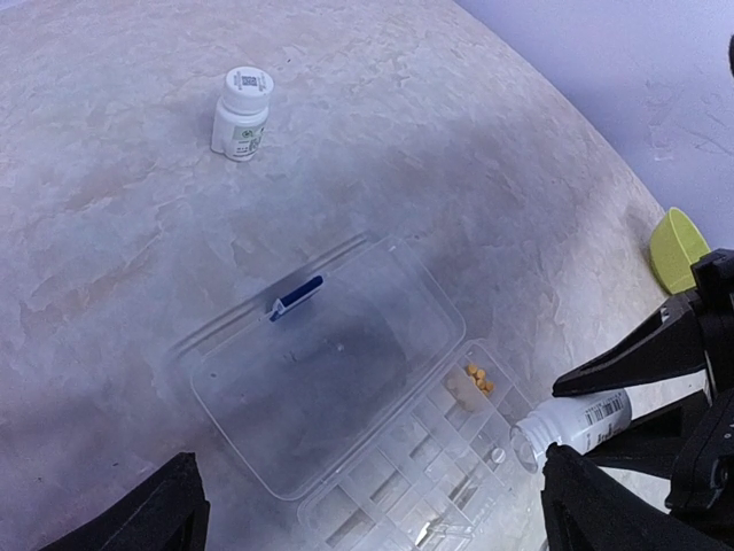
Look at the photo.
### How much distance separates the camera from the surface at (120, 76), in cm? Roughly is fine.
Close to 22 cm.

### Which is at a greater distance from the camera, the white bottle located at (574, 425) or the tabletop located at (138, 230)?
The tabletop, I'd say.

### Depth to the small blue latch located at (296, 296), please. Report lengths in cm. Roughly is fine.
Depth: 18 cm.

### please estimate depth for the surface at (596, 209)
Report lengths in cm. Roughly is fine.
About 37 cm.

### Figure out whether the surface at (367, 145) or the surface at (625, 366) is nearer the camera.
That's the surface at (625, 366).

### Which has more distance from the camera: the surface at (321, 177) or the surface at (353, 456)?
Looks like the surface at (321, 177).

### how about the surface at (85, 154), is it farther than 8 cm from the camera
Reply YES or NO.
YES

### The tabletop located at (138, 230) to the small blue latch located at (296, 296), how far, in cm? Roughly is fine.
It's about 9 cm.

